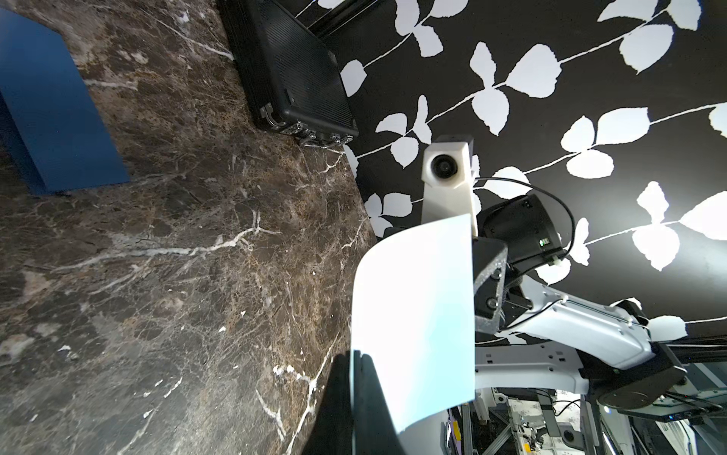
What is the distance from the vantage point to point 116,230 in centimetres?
21.0

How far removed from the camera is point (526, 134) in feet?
2.000

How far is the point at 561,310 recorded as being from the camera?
0.969ft

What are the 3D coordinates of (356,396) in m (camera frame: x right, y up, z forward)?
(0.000, -0.047, 0.072)

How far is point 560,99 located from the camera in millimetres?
570

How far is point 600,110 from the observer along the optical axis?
550 millimetres

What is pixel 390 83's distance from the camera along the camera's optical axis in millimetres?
686

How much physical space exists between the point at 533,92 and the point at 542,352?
20.36 inches

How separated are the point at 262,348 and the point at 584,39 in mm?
803

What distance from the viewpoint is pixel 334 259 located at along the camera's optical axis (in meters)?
0.498

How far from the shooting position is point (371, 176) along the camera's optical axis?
2.531ft

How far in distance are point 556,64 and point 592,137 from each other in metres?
0.171

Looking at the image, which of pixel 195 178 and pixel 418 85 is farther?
pixel 418 85

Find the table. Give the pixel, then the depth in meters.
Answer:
[197, 275], 0.257 meters

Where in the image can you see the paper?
[413,315]

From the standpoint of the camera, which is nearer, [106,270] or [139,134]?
[106,270]

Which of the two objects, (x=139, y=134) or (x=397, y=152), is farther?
(x=397, y=152)

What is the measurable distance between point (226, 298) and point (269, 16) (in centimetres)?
39.7

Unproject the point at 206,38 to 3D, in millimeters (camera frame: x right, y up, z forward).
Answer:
(-208, 237, 353)
